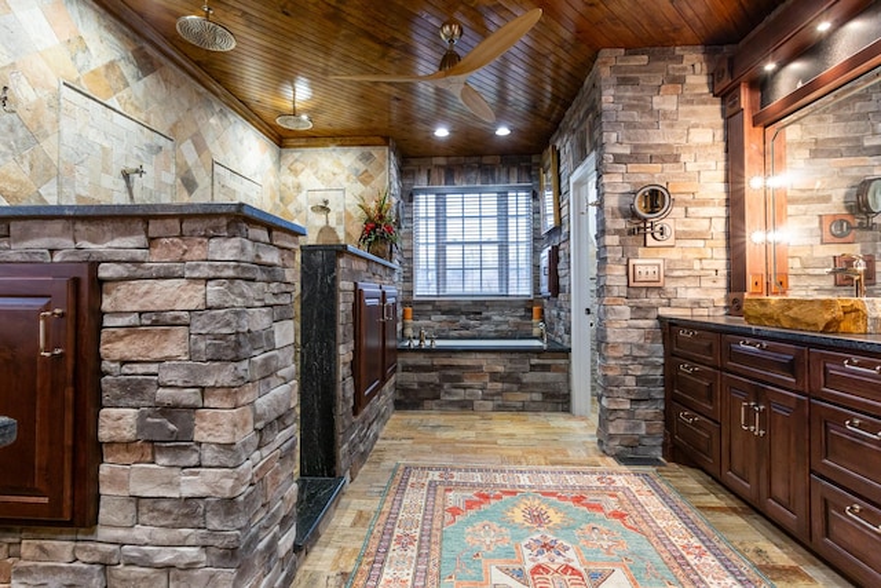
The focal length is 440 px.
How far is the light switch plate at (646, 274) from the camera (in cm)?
303.9
